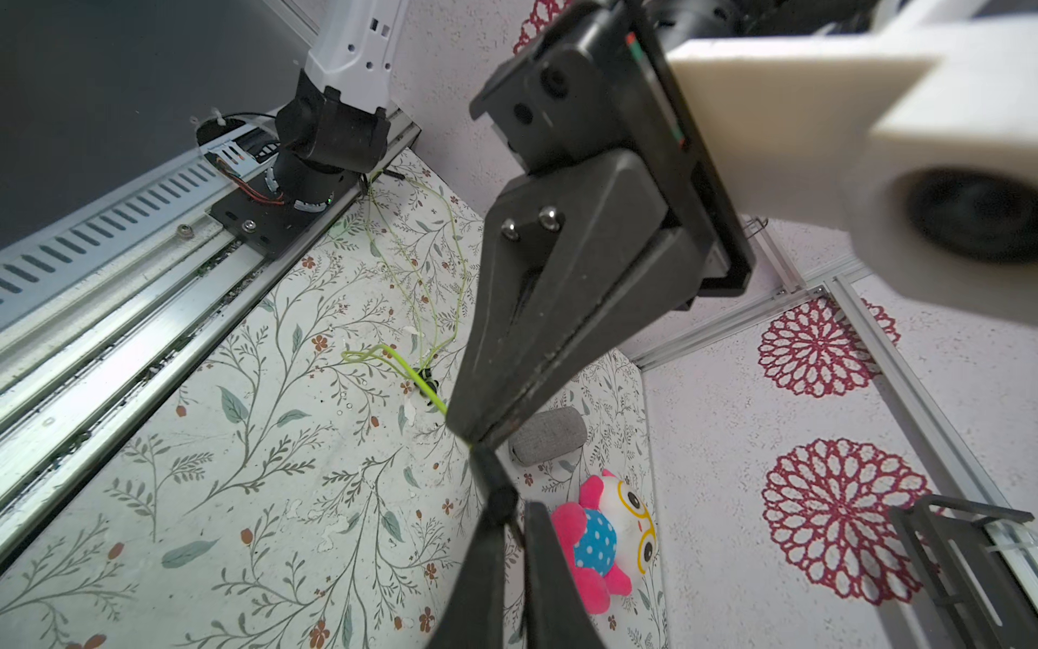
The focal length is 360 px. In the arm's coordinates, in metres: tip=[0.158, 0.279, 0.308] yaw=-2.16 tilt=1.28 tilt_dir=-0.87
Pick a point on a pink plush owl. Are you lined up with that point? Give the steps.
Pink plush owl: pixel (603, 528)
Spot straight below the gripper: (234, 597)
Error right in the image ≈ 0.368 m
Error up in the image ≈ 0.088 m
Image right, in the arm's axes = (cos(yaw), sin(yaw)) = (cos(-2.16), sin(-2.16)) = (-0.556, -0.831)
Image up, in the arm's axes = (-sin(yaw), cos(yaw)) = (0.831, -0.556)
Move = error right × image right + error up × image up = 0.368 × (-0.556, -0.831) + 0.088 × (0.831, -0.556) = (-0.131, -0.355) m
New position = tip + move = (0.158, 0.279) + (-0.131, -0.355) = (0.027, -0.076) m
Distance to move = √((-0.131)² + (-0.355)²) = 0.378 m
Lined up (within 0.02 m)? 0.378 ≥ 0.02, so no
